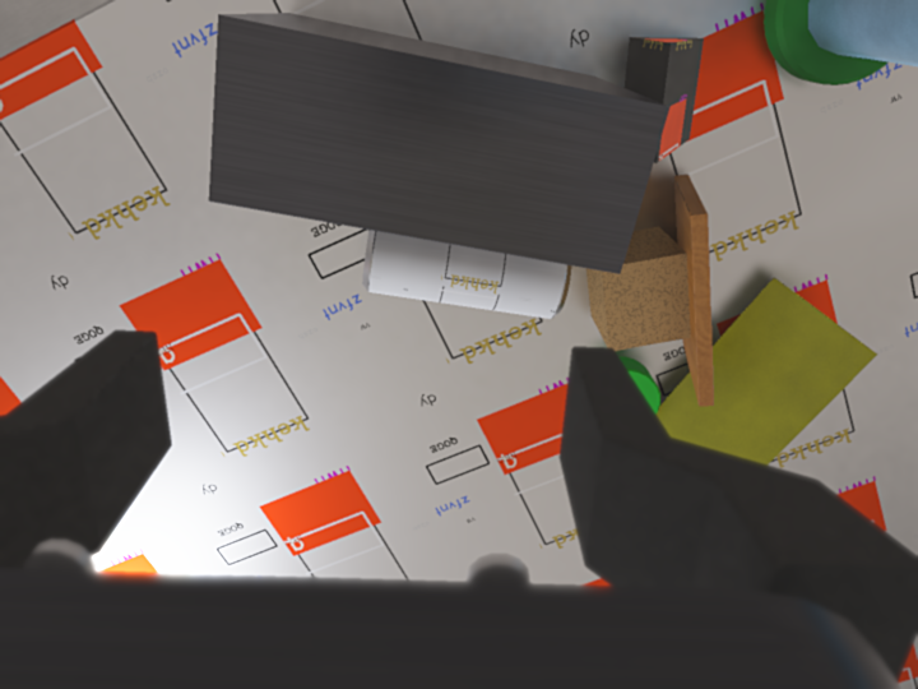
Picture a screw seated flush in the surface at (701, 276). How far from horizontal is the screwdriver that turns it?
roughly 79 deg
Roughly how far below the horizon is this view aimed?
roughly 65 deg
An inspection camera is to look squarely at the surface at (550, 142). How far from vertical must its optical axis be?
roughly 0 deg
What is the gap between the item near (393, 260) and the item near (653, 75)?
roughly 7.4 centimetres
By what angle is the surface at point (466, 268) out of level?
roughly 15 deg
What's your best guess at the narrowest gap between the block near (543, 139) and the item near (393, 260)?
roughly 2.6 centimetres
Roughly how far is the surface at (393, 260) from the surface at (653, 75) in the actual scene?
roughly 18.8 centimetres
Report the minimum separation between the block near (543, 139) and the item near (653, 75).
roughly 2.0 centimetres
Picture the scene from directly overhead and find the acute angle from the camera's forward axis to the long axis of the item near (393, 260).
roughly 76 deg
